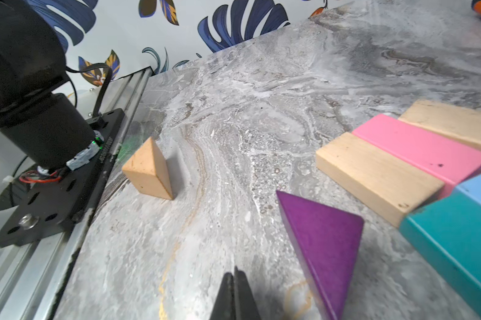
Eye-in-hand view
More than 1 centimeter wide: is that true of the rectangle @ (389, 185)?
Yes.
